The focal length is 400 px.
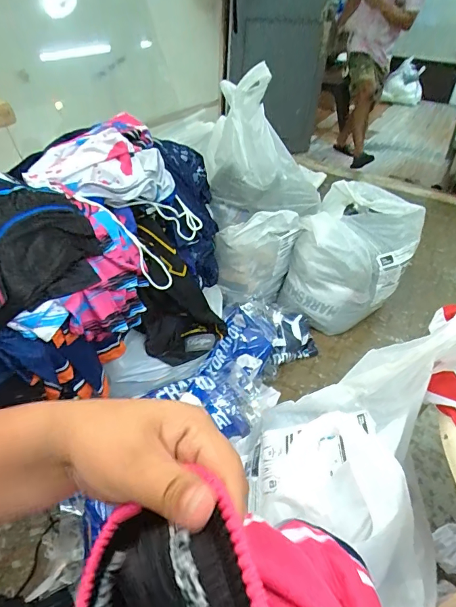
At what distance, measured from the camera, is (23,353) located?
72.8cm

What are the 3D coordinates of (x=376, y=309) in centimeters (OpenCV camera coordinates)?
(56.7, 2.5, 151.5)

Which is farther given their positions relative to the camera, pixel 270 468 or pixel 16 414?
pixel 270 468

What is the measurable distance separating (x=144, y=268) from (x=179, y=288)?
0.113 meters

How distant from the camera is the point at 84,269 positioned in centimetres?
76.7

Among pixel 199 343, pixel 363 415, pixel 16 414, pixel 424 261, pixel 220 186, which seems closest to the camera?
pixel 16 414

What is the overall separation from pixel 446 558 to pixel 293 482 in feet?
1.543

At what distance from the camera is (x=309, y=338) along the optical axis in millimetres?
1385

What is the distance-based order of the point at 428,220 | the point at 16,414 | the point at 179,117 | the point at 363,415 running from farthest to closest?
the point at 179,117 → the point at 428,220 → the point at 363,415 → the point at 16,414

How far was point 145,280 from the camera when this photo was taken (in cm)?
101.2

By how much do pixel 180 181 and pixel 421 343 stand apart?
74.8 cm

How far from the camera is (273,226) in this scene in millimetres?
1246

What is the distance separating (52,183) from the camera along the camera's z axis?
2.977ft

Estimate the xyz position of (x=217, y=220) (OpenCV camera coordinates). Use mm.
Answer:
(-35, -278, 1322)

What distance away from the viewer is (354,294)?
1.357 meters

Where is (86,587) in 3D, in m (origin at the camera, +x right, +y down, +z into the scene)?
(-0.072, 0.146, 0.203)

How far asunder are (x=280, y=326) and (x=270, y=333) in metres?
0.048

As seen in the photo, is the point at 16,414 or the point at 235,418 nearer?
the point at 16,414

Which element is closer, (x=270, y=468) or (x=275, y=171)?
(x=270, y=468)

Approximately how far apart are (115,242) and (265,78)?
0.669m

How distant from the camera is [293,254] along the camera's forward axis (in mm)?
1409

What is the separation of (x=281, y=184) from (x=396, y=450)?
849 millimetres

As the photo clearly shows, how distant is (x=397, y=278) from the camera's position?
138.4 cm
